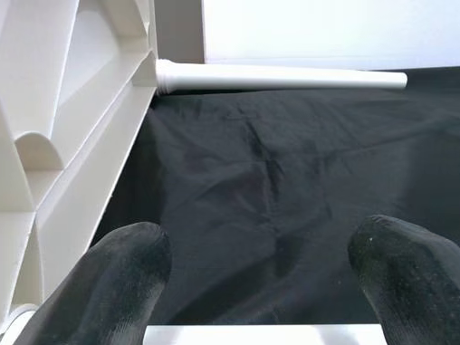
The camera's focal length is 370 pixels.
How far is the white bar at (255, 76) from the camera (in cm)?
53.0
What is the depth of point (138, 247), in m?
0.081
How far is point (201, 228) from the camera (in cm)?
25.4
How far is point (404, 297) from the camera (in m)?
0.074
